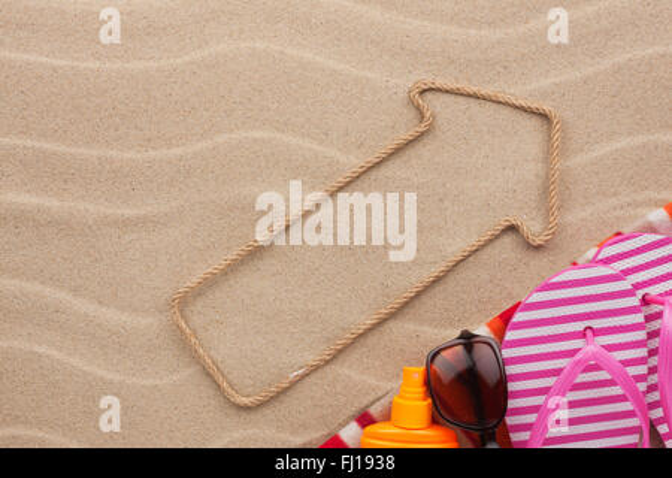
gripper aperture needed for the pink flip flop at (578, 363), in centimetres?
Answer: 9.9
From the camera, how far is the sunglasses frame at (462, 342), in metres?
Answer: 0.634
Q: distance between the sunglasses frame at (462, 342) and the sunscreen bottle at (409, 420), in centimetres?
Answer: 6.1
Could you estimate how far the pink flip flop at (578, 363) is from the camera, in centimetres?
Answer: 64.4
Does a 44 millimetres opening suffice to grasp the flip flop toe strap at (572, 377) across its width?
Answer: Nope
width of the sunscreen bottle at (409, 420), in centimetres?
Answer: 5.2
